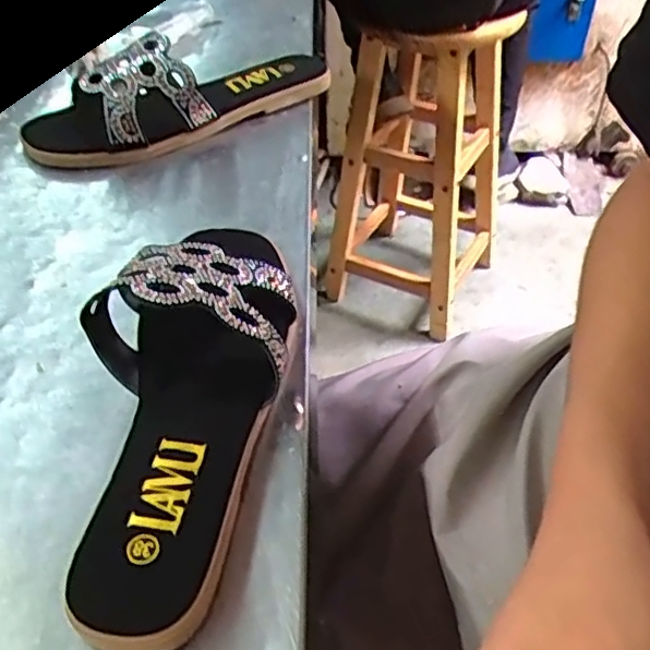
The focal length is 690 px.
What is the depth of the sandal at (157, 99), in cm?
49.8
